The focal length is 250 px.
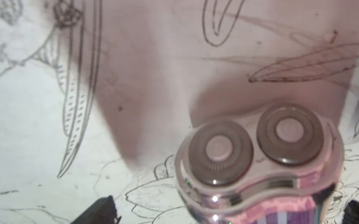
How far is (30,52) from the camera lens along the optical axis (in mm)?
78

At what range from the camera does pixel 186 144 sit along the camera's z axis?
8.8 cm

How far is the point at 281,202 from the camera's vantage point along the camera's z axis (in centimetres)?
7.6

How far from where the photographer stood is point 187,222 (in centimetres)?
16.3

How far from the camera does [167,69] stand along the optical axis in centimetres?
8.2

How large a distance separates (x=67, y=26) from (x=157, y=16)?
0.93 inches

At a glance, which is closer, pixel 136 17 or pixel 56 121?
pixel 136 17

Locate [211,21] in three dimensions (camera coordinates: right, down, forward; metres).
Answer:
(0.009, -0.025, 0.070)

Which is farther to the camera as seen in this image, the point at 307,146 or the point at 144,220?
the point at 144,220

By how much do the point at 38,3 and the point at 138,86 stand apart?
3.4cm

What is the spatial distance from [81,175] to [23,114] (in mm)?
38

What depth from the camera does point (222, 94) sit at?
9.0 centimetres

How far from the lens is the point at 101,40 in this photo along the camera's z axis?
0.075m

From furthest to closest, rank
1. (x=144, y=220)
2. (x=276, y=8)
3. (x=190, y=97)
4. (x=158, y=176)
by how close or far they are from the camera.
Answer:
(x=144, y=220)
(x=158, y=176)
(x=190, y=97)
(x=276, y=8)

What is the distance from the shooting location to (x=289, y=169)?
7.4 centimetres

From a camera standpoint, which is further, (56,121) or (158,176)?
(158,176)

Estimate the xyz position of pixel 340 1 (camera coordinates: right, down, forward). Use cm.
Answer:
(4.8, -3.1, 6.3)

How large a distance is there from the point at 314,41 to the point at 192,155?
5.4cm

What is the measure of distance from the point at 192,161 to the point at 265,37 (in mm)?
44

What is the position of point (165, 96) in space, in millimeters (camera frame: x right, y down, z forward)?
(-4, -5, 90)

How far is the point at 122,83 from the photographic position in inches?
3.38

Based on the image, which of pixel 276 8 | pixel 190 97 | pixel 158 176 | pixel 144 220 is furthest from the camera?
pixel 144 220
